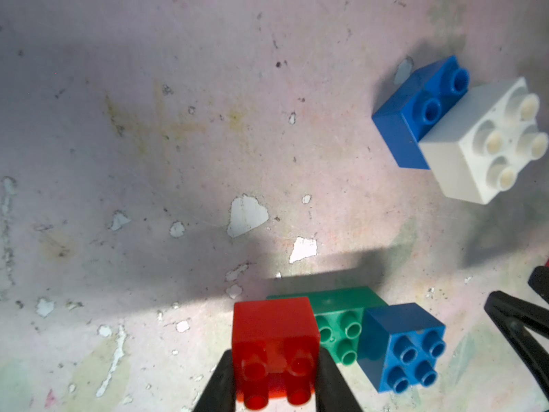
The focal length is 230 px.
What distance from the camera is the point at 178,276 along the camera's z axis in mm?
107

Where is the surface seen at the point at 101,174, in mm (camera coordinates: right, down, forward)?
(-68, -11, 91)

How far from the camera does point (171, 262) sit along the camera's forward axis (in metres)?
0.105

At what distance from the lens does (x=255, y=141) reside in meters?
0.103

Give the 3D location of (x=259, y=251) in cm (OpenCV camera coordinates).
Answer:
(-0.8, 2.2, 11.4)

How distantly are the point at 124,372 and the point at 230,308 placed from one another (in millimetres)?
59

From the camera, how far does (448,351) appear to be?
0.558ft

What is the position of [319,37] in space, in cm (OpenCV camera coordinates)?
(1.9, -6.5, 10.1)

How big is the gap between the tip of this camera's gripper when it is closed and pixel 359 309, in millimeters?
48

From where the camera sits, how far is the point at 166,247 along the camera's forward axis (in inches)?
4.06

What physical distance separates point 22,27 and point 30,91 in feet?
0.058

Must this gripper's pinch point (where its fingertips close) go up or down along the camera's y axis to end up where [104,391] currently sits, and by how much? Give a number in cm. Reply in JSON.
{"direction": "down", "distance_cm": 3.0}

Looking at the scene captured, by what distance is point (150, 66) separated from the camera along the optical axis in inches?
3.49

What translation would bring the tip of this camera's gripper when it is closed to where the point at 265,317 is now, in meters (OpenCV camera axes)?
(-0.004, -0.015, -0.004)

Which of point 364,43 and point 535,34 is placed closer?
point 364,43

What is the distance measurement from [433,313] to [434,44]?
0.499 ft

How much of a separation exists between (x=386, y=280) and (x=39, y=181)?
17.3 cm

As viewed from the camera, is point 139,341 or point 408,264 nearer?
point 139,341

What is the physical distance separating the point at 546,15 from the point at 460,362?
0.216 m

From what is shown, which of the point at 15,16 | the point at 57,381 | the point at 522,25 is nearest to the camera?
the point at 15,16

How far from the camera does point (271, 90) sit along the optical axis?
100mm

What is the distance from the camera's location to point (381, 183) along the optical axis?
4.85 inches

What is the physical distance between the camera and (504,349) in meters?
0.188

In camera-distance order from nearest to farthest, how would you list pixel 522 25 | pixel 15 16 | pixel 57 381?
1. pixel 15 16
2. pixel 57 381
3. pixel 522 25

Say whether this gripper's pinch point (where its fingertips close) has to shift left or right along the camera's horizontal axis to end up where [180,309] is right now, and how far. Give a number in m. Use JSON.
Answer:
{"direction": "left", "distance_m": 0.047}

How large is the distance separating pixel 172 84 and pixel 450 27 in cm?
13.0

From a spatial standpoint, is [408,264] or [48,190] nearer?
[48,190]
